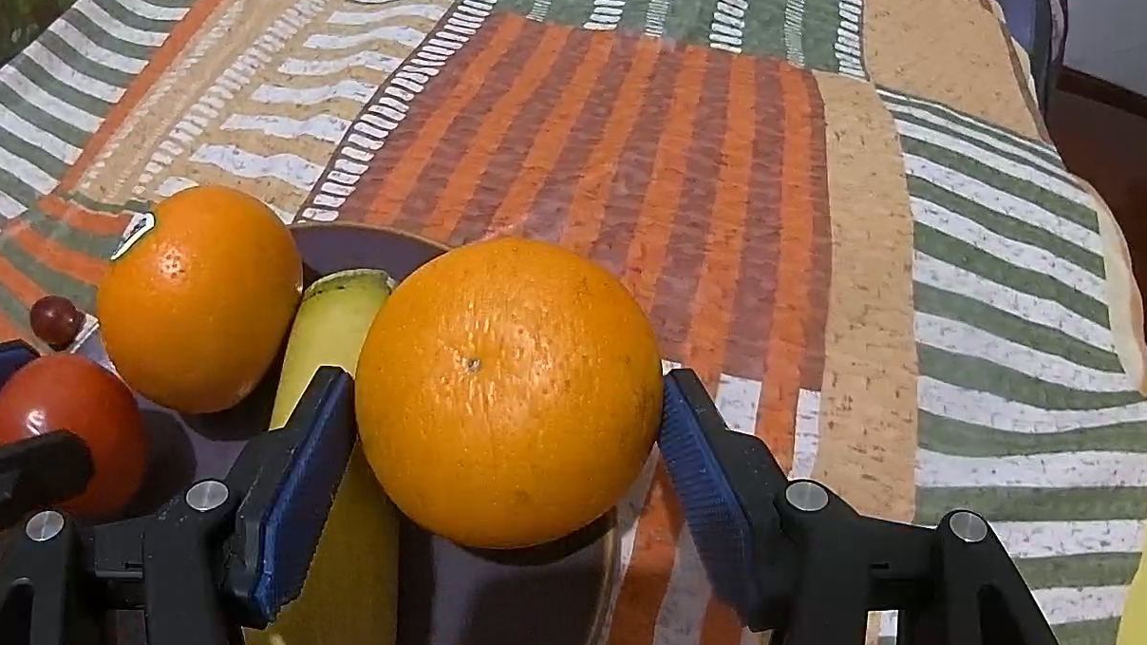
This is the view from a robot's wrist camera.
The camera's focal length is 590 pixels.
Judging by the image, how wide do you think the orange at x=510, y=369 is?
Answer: about 5.8 centimetres
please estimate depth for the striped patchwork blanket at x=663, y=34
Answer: about 27.3 centimetres
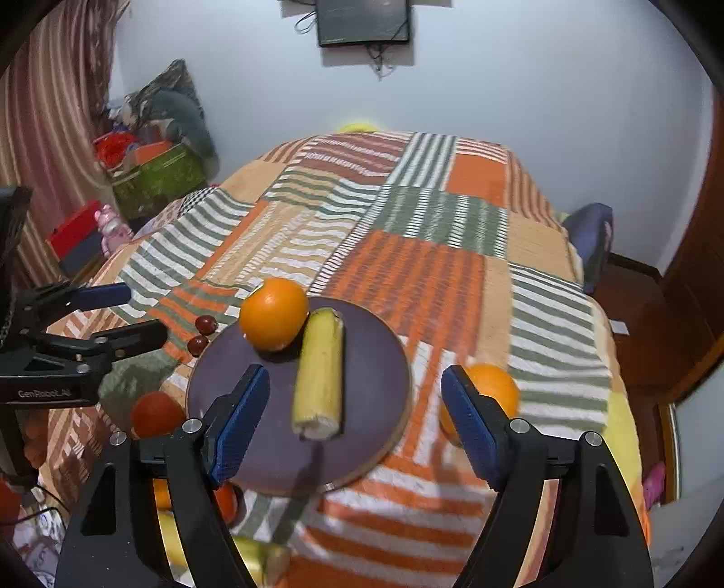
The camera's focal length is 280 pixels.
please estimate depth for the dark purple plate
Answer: about 17.2 centimetres
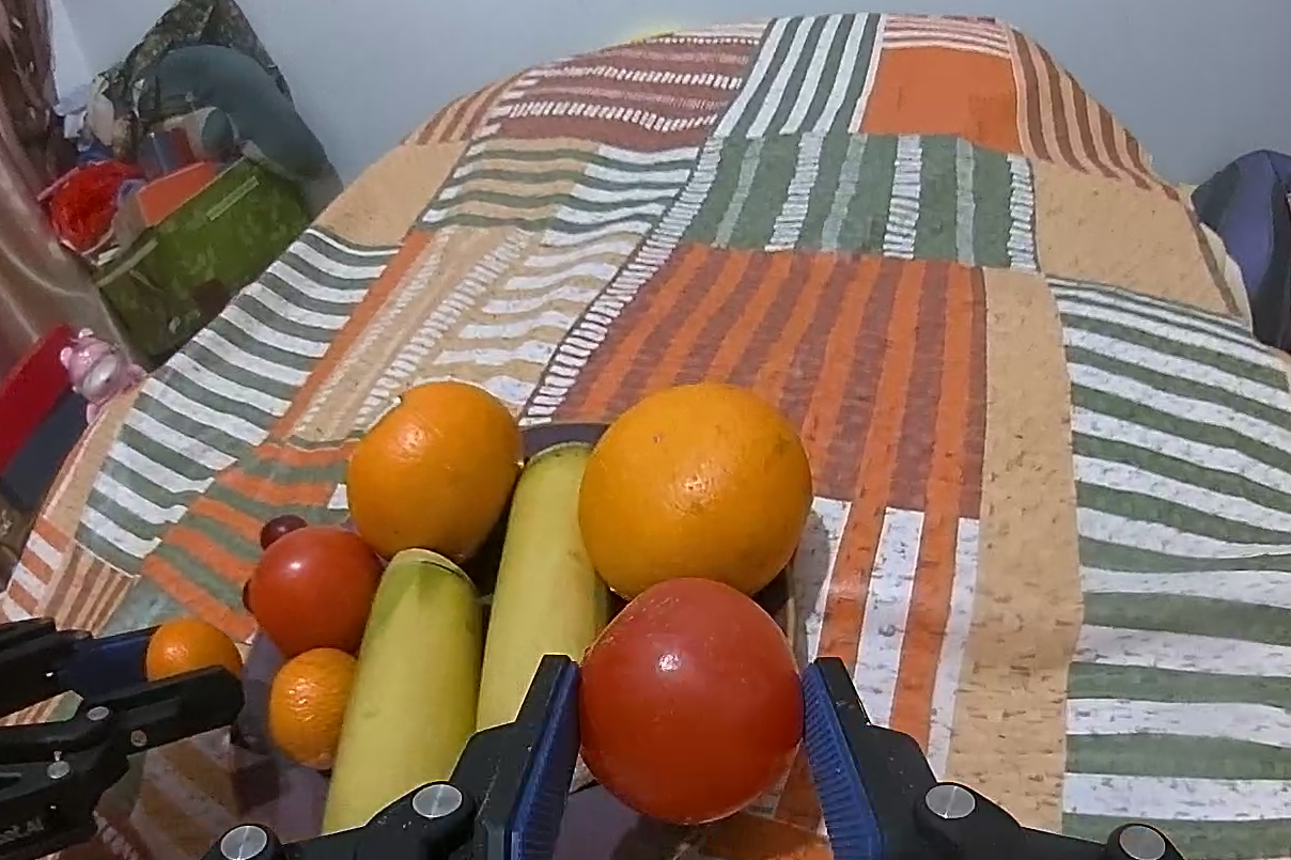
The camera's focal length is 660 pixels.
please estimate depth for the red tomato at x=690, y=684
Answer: about 10.6 centimetres
